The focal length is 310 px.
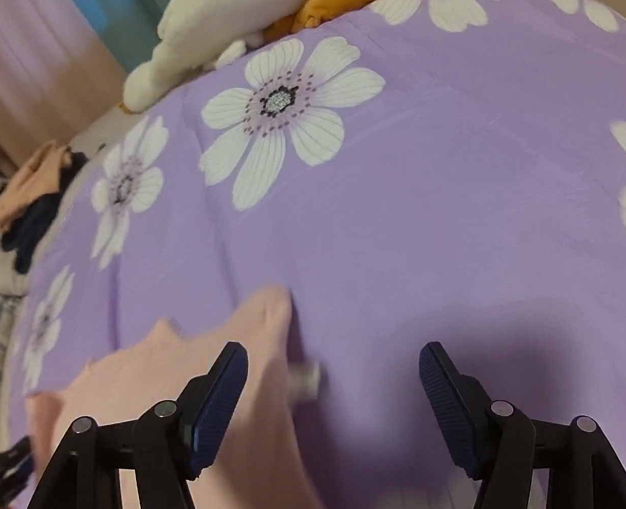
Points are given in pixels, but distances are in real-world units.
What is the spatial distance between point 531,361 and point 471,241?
7.8cm

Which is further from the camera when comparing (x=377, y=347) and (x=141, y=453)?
(x=377, y=347)

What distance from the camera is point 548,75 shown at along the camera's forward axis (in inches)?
8.12

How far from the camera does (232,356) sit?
101mm

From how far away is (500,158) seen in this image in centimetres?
18.4

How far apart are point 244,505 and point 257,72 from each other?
0.45 m

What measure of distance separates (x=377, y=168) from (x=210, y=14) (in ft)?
1.35

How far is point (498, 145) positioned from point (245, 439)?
0.822 ft

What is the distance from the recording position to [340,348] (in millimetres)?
166

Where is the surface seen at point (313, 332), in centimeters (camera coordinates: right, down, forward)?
(0.0, 4.5, 17.9)

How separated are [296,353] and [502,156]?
19.2 cm

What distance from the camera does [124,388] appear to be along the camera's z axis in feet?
0.71

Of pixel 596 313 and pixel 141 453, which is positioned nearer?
pixel 141 453

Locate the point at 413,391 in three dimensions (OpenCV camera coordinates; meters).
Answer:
(0.047, 0.066, 0.135)

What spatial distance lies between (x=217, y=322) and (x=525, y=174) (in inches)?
9.47

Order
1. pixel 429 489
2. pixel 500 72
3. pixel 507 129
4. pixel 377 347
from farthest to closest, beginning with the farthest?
pixel 500 72 > pixel 507 129 > pixel 377 347 > pixel 429 489

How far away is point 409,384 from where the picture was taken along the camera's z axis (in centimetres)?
13.8

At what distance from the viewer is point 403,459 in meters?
0.12

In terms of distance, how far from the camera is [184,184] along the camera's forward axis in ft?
1.14

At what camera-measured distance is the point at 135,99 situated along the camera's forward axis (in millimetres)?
642

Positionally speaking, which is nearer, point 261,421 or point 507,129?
point 261,421

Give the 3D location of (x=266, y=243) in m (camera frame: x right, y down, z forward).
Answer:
(-0.036, -0.009, 0.242)

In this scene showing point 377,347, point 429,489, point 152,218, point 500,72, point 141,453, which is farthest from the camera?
point 152,218
